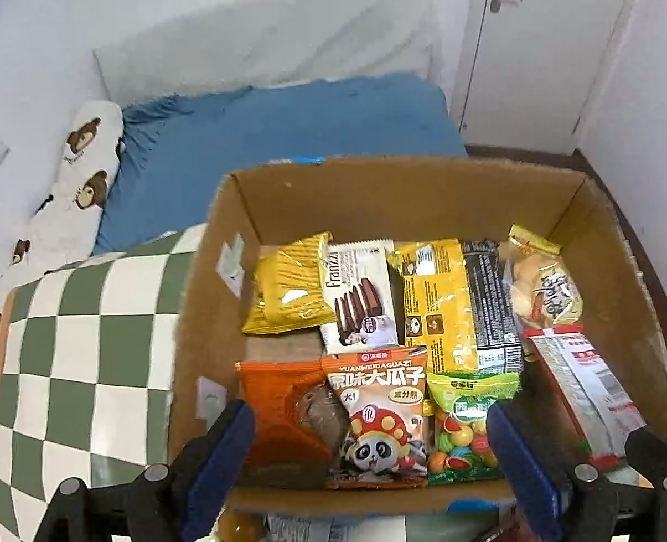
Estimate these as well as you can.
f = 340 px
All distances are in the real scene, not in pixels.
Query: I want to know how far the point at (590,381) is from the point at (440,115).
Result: 1290 mm.
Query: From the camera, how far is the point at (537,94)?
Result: 1568 mm.
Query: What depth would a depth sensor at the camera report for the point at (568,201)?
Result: 260 mm.
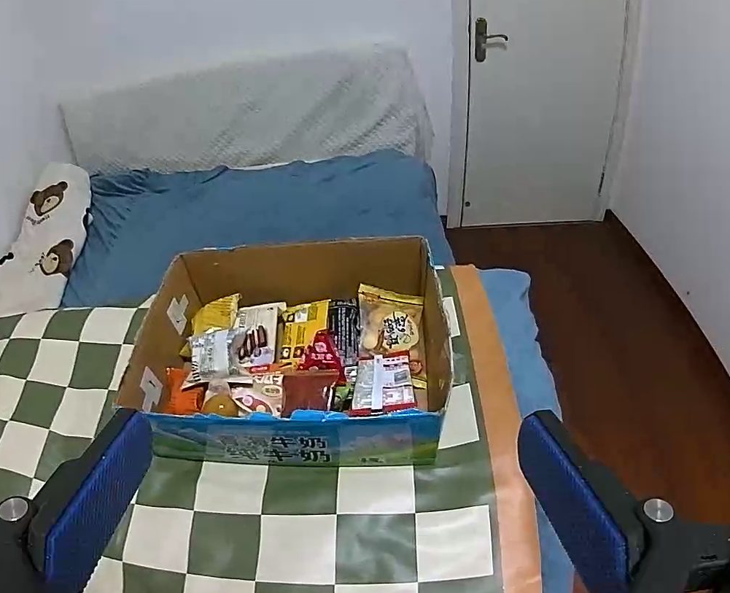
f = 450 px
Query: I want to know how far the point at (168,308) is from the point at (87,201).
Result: 1228 mm.
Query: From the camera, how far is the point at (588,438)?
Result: 1404 mm.
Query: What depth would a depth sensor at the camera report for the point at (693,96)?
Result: 1455 mm.
